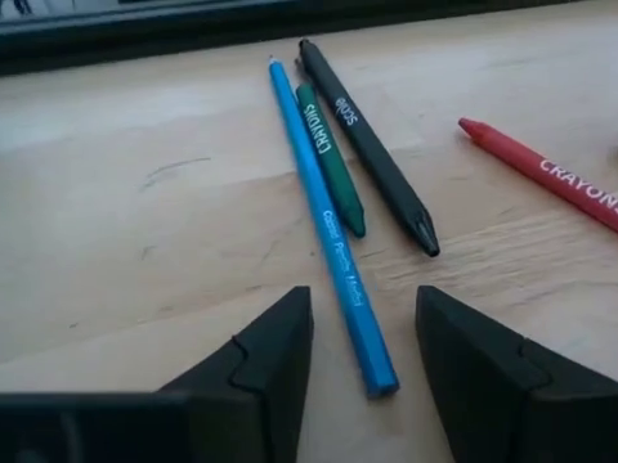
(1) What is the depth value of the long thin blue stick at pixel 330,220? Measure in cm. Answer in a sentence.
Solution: The distance from the camera to the long thin blue stick at pixel 330,220 is 11.6 cm.
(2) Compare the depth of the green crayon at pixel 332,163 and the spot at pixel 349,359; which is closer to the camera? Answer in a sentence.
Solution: Looking at the green crayon at pixel 332,163 and the spot at pixel 349,359, what sits nearer the lens is the spot at pixel 349,359.
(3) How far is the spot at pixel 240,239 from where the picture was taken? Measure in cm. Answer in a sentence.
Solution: The camera is separated from the spot at pixel 240,239 by 11.7 cm.
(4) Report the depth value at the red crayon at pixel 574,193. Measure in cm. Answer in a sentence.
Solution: Looking through the camera, the red crayon at pixel 574,193 is about 12.0 cm away.
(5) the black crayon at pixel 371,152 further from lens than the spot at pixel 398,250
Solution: yes
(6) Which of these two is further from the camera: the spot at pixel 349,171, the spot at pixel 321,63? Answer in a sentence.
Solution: Seen from the camera, of the spot at pixel 349,171 and the spot at pixel 321,63 the further one is the spot at pixel 321,63.
